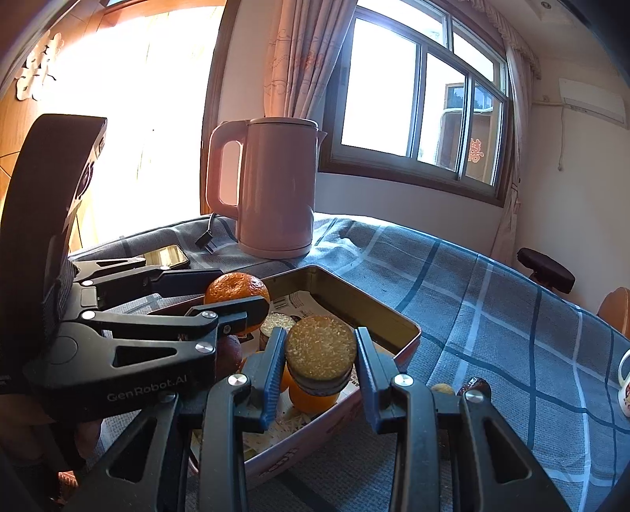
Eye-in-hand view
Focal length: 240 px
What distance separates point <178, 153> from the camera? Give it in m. 0.88 m, roughly.
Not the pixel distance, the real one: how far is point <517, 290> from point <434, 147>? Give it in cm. Estimated: 149 cm.
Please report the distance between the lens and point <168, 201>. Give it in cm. Its depth is about 97 cm.
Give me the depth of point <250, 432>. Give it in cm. About 7 cm from the camera.
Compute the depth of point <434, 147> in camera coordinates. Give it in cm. Roughly 138 cm.
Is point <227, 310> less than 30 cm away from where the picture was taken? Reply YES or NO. YES
